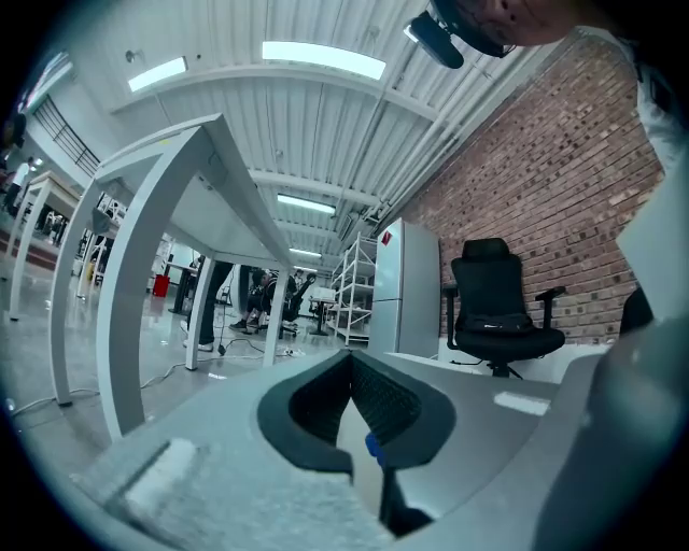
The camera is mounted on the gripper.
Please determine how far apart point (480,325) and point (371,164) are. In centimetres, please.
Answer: Around 270.2 centimetres, point to point.
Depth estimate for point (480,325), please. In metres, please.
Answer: Roughly 0.666 metres from the viewpoint.
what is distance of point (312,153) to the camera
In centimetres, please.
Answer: 226.4 centimetres from the camera.
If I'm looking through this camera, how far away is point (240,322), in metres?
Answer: It's about 2.025 metres away.
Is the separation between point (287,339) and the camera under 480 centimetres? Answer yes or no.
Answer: Yes
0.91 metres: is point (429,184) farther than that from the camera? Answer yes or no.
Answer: Yes
